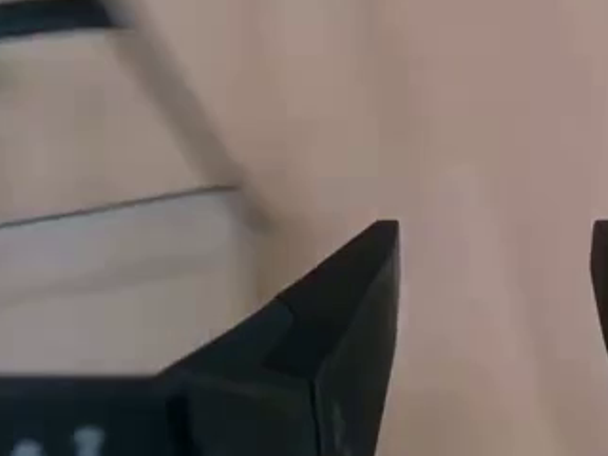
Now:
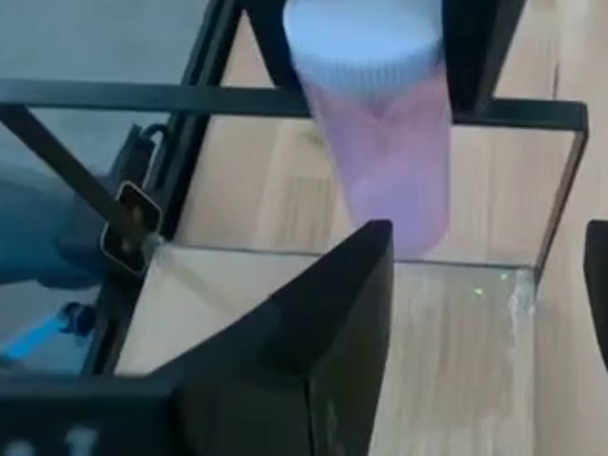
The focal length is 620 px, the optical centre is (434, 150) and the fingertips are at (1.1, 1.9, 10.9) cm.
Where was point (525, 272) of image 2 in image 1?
[223, 195]
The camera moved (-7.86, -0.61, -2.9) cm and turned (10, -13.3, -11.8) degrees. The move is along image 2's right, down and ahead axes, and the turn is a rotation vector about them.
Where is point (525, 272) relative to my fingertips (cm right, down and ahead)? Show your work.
Match in image 1: (223, 195)
Lens distortion: small
Corrected for the turn = (223, 195) rotated by (-10, 13.3, 11.8) degrees = (355, 272)
Shift in x = 355 - 525 = -170 px
Pixels from centre = 355 - 434 = -79 px
Depth = (focal length * move right - pixels from centre * move ahead) / shift = (620 * (-7.86) - (-79) * (-2.9)) / (-170) = (-4873.2 - 229.1) / (-170) = -5102.3 / (-170) = 30.0 cm
Right of the camera = (x - centre x) * depth / focal length = (525 - 434) * 30.0 / 620 = 4.4 cm
Down from the camera = (y - centre y) * depth / focal length = (272 - 150) * 30.0 / 620 = 5.9 cm
From the fingertips = (right, down, depth) - fingertips = (4.4, 5.9, 30.0) - (1.1, 1.9, 10.9) = (3.3, 4.0, 19.1) cm
Between the fingers? no
